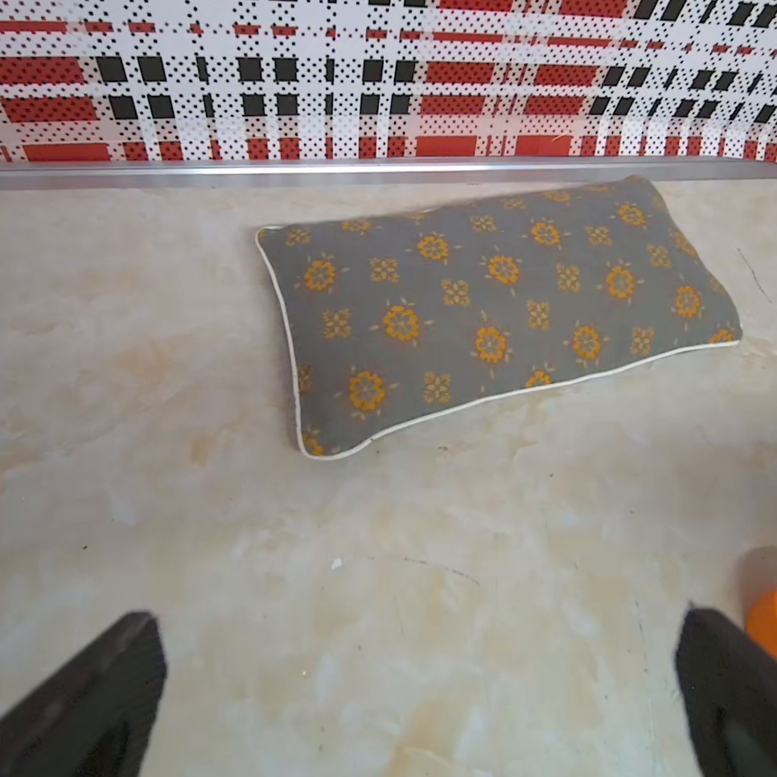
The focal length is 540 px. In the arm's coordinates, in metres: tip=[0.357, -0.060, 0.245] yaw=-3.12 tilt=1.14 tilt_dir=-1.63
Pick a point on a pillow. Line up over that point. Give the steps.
Pillow: pixel (454, 306)
Spot straight below the gripper: (347, 737)
Offset right in the picture ≈ 0.054 m
Offset up in the picture ≈ 0.222 m
Picture right, in the arm's axes = (cos(yaw), sin(yaw)) = (cos(-3.12), sin(-3.12)) = (-1.000, -0.022)
Picture up, in the arm's axes = (-sin(yaw), cos(yaw)) = (0.022, -1.000)
Move = offset right × picture right + offset up × picture up = 0.054 × (-1.000, -0.022) + 0.222 × (0.022, -1.000) = (-0.049, -0.223) m
Target = tip + move = (0.357, -0.060) + (-0.049, -0.223) = (0.308, -0.283) m
Distance to move = √((-0.049)² + (-0.223)²) = 0.228 m
Lined up before the move (within 0.02 m)? 0.228 ≥ 0.02, so no
